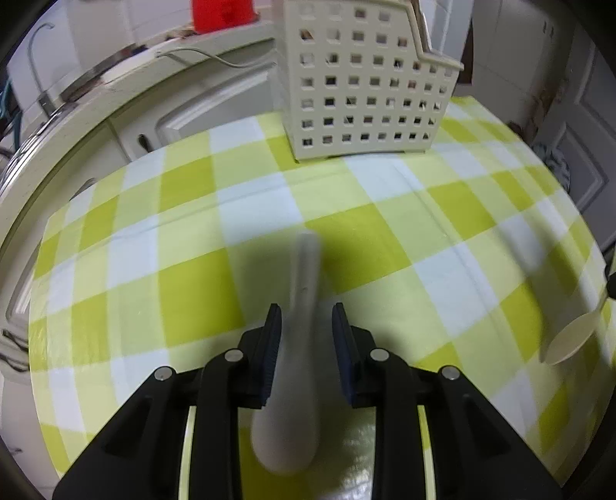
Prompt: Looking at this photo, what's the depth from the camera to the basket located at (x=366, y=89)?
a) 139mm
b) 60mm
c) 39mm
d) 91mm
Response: a) 139mm

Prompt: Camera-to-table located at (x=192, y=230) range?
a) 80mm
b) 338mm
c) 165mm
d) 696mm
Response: c) 165mm

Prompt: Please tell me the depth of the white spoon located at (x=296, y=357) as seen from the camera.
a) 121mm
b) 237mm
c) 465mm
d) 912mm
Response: a) 121mm

